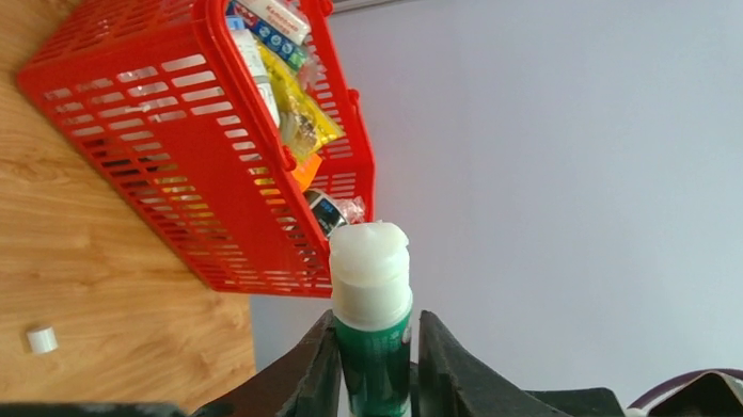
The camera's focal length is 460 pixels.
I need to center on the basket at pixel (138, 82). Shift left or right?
Left.
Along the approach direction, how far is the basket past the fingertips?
About 29.5 cm.
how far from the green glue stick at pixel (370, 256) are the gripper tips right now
About 4.1 cm.
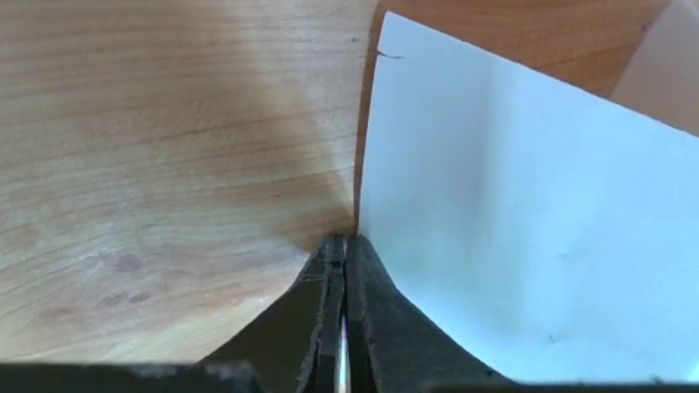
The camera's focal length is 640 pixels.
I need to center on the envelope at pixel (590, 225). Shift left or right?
Right.
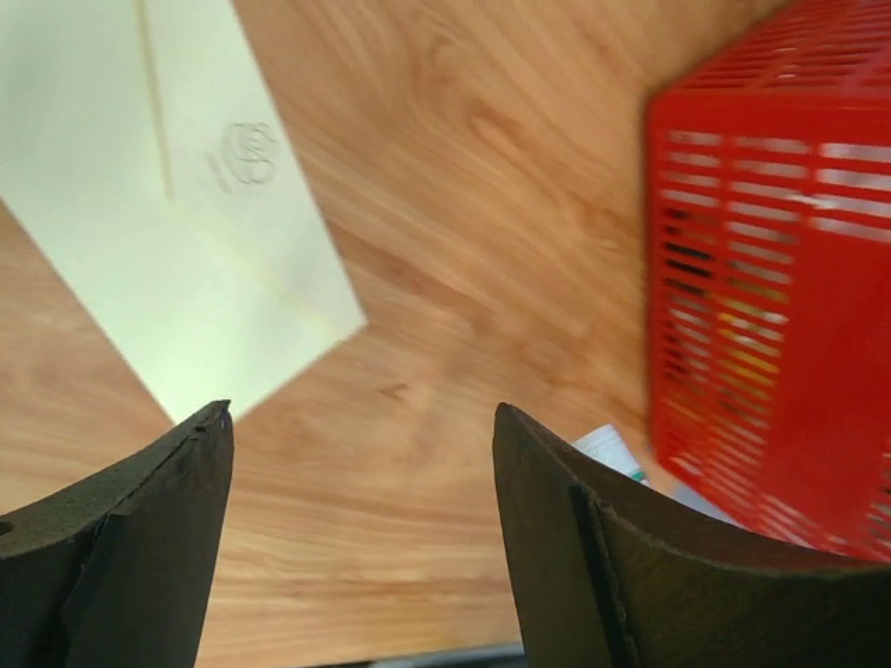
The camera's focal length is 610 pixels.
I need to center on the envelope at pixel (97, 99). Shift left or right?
Left.
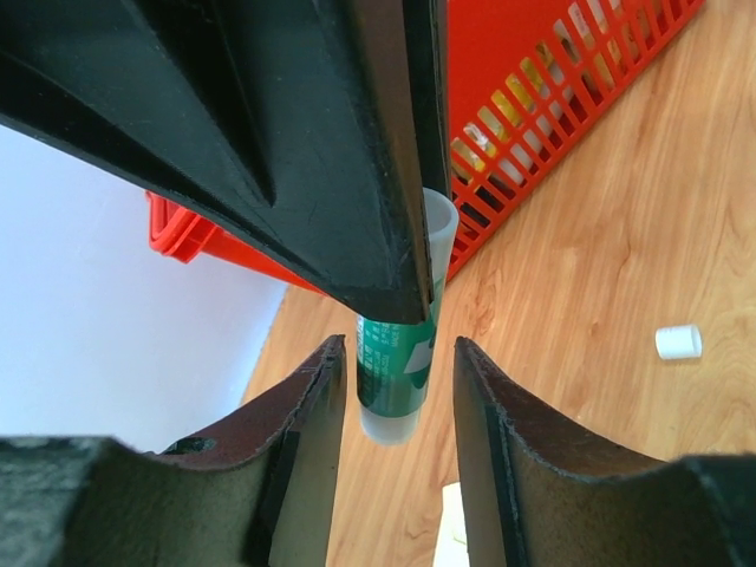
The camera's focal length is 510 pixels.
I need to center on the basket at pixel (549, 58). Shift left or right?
Right.
